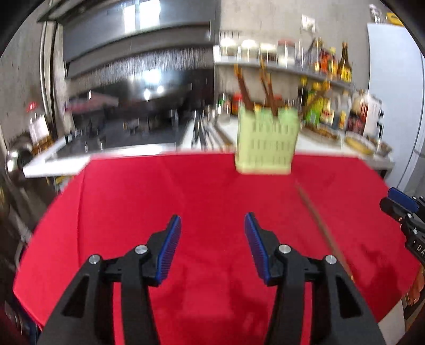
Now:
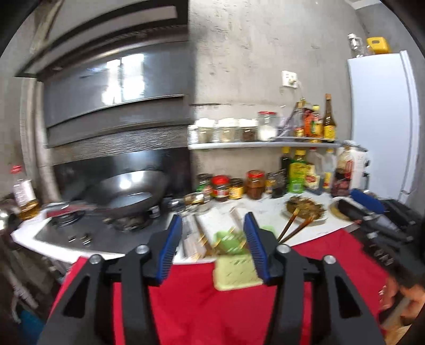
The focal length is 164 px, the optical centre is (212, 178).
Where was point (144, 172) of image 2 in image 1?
[166, 87]
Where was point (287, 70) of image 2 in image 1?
[307, 15]
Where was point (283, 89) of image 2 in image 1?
[302, 32]
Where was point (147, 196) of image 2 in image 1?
hidden
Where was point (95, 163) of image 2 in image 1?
[116, 85]
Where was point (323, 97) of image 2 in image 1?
[340, 46]
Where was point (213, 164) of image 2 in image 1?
[233, 83]
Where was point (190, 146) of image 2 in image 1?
[214, 61]
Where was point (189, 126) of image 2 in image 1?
[214, 46]
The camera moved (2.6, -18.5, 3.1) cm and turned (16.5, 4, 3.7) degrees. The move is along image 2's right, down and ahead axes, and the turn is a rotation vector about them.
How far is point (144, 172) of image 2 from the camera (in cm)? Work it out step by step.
Same point in image 1: (166, 87)
Lens distortion: too large to triangulate
Estimated depth ≈ 72.2 cm
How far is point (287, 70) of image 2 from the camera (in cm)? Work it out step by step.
Same point in image 1: (307, 15)
Lens distortion: too large to triangulate
Estimated depth ≈ 65.5 cm
